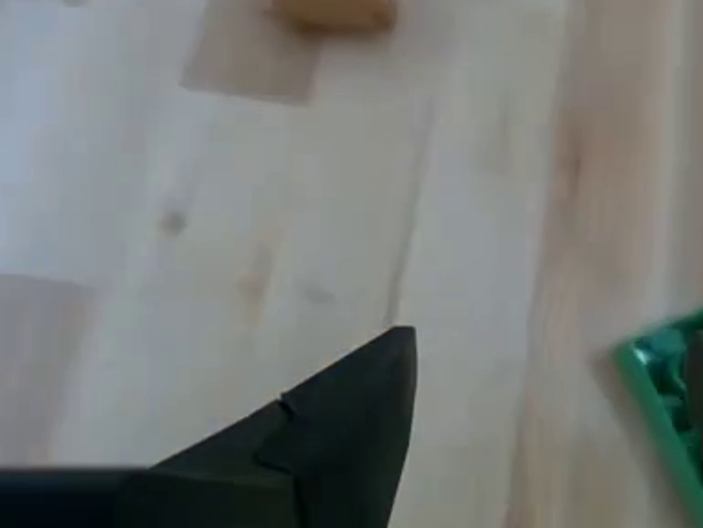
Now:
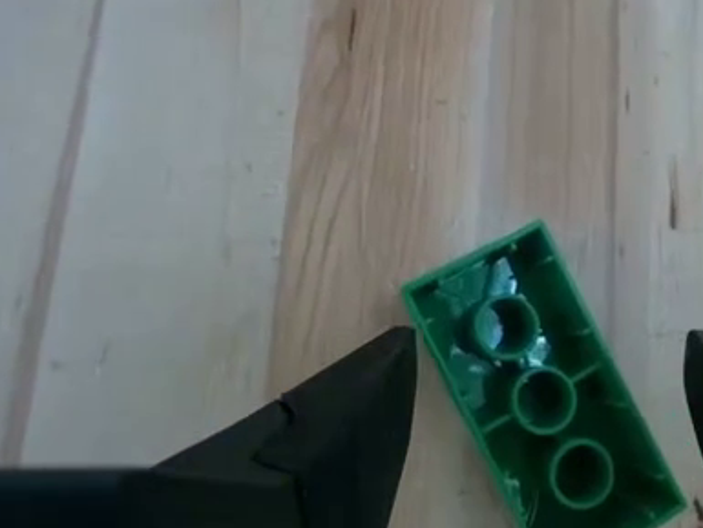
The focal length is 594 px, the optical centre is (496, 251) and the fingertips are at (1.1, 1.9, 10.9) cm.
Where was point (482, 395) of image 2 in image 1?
[669, 418]
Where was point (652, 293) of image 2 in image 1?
out of view
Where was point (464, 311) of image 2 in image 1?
[659, 362]
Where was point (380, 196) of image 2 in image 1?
[595, 284]
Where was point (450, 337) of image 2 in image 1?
[649, 379]
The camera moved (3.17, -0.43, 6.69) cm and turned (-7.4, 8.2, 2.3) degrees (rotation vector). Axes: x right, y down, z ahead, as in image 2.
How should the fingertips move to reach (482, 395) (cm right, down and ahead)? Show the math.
Match in image 1: (669, 418)
Lens distortion: small
With the camera's turn undone = (669, 418) rotated by (7.4, -8.2, -2.3) degrees = (581, 329)
Parallax in x = 581 - 482 = 99 px
Pixels from centre = 581 - 496 = 85 px
Depth = (focal length * move right - pixels from centre * move ahead) / parallax = (594 * 3.17 - 85 * 6.69) / 99 = (1882.98 - 568.65) / 99 = 1314.33 / 99 = 13.3 cm
Right of the camera = (x - centre x) * depth / focal length = (482 - 496) * 13.3 / 594 = -0.3 cm
Down from the camera = (y - centre y) * depth / focal length = (395 - 251) * 13.3 / 594 = 3.2 cm
Offset = (right, down, depth) - fingertips = (-0.3, 3.2, 13.3) - (1.1, 1.9, 10.9) = (-1.4, 1.3, 2.4) cm
Between the fingers? no
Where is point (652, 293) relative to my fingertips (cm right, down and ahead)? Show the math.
Match in image 1: out of view, so can't triangulate
Estimated depth: about 14.8 cm
Right of the camera = (x - centre x) * depth / focal length = (652 - 496) * 14.8 / 594 = 3.9 cm
Down from the camera = (y - centre y) * depth / focal length = (293 - 251) * 14.8 / 594 = 1.0 cm
Offset = (right, down, depth) - fingertips = (3.9, 1.0, 14.8) - (1.1, 1.9, 10.9) = (2.8, -0.9, 3.9) cm
Between the fingers? no
